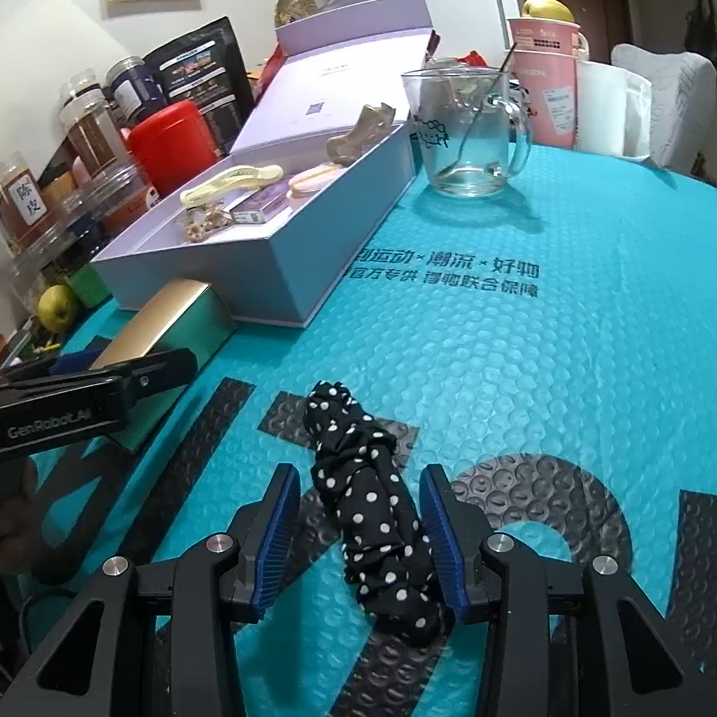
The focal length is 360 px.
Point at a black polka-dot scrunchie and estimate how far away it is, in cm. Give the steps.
Position in the image: (367, 505)
Edges: (335, 528), (414, 502)
Size in the image = √((414 − 335)² + (528 − 502)²) = 83 px
Physical size ≈ 2.7 cm
Distance from the camera = focal length × physical size ÷ size in the image = 360 × 2.7 ÷ 83 = 11.7 cm
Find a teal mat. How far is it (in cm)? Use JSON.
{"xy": [602, 388], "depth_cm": 13.1}
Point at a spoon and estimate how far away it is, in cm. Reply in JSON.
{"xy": [467, 135], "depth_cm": 21.7}
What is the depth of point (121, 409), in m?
0.113
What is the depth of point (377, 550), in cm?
10.0
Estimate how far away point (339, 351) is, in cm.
17.8
